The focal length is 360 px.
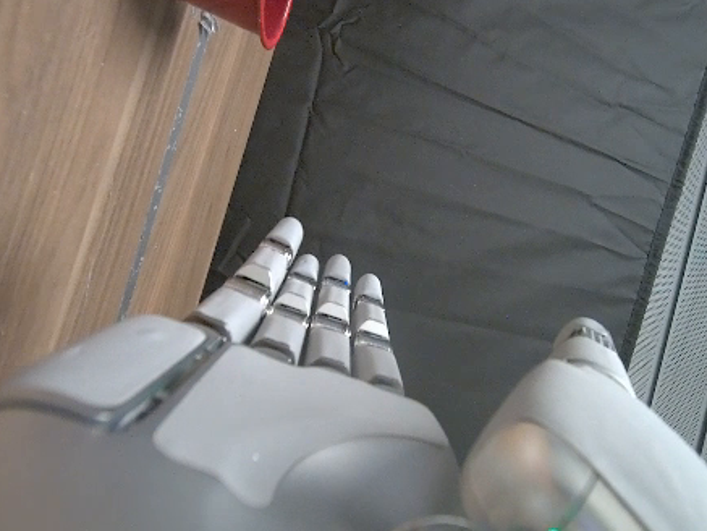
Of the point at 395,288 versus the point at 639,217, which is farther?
the point at 639,217

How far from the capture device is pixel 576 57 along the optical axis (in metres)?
0.693

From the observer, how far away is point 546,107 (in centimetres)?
68.6

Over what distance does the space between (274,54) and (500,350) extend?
63.6 cm

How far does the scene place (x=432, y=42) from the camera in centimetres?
65.4

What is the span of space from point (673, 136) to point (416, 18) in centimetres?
59.1

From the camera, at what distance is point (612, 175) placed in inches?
27.90

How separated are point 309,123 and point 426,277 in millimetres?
320

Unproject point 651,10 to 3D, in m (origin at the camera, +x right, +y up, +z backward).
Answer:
(0.610, 0.480, -0.715)

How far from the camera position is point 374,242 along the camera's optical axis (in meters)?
0.642

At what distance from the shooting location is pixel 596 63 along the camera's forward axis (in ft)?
2.295

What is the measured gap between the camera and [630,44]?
70.9 cm

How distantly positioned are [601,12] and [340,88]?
0.547 metres

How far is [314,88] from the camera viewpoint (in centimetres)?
62.5

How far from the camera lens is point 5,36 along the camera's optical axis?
16.4cm

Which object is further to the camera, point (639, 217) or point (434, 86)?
point (639, 217)

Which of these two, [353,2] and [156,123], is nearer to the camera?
[156,123]

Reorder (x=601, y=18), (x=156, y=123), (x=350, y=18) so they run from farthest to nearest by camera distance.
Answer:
(x=601, y=18)
(x=350, y=18)
(x=156, y=123)

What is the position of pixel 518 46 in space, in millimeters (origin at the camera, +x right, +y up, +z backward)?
(315, 382, -676)

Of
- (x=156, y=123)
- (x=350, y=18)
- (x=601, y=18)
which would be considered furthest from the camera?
(x=601, y=18)

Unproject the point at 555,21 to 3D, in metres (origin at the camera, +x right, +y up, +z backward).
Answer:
(0.392, 0.432, -0.686)

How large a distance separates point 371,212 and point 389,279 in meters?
0.114

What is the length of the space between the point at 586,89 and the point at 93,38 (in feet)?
2.634
